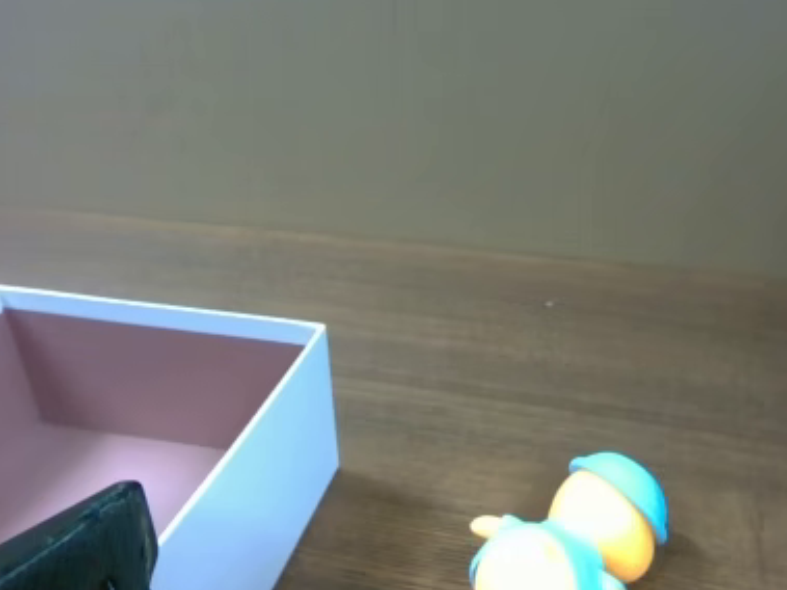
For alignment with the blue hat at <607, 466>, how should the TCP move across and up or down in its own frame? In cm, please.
The gripper should go 5.2 cm to the right and 14.1 cm down.
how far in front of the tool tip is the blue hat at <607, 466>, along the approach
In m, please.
Roughly 0.175 m ahead of the tips.
